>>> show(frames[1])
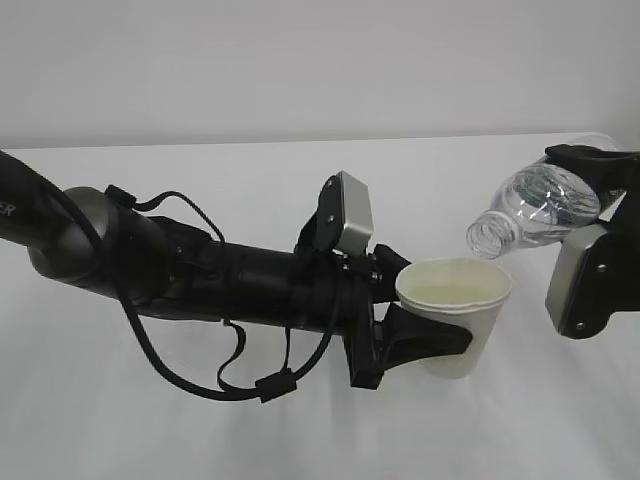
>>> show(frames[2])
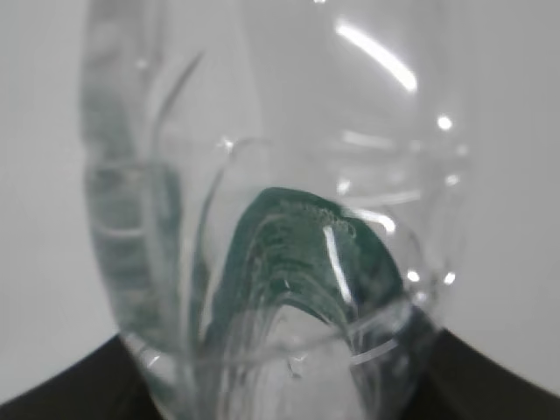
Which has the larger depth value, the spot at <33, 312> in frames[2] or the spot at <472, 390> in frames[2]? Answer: spot at <33, 312> in frames[2]
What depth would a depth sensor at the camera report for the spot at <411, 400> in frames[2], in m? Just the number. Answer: 0.075
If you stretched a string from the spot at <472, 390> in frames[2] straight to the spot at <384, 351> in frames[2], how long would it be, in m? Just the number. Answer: 0.033
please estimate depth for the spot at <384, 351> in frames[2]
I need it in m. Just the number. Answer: 0.097
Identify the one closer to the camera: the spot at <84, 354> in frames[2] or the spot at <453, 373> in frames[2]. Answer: spot at <453, 373> in frames[2]
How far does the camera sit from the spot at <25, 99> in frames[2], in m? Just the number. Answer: 0.284
